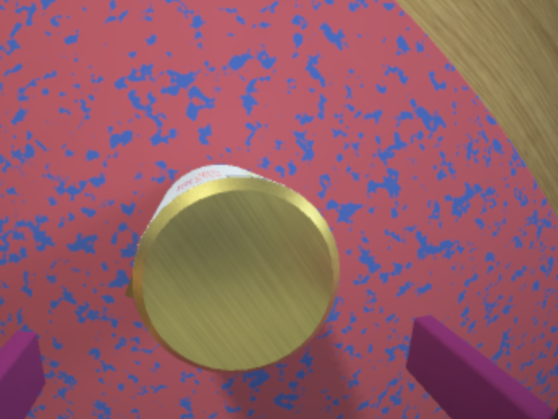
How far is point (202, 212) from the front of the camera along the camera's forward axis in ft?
0.43

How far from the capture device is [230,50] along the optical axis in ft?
0.75

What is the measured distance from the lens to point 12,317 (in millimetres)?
224

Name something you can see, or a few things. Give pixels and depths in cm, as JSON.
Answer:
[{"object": "can", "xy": [235, 270], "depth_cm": 13.6}]

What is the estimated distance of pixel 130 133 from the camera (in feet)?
0.73

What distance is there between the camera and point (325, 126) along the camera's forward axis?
248 millimetres

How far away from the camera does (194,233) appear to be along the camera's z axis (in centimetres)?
13.1

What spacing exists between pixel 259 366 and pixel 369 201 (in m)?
0.15

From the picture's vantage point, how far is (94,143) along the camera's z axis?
22.0 cm

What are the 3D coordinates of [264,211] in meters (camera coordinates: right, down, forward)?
(-0.005, 0.001, 0.135)

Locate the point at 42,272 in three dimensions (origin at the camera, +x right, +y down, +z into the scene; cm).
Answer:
(-14.6, 4.3, 22.4)

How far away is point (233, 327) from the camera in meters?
0.14
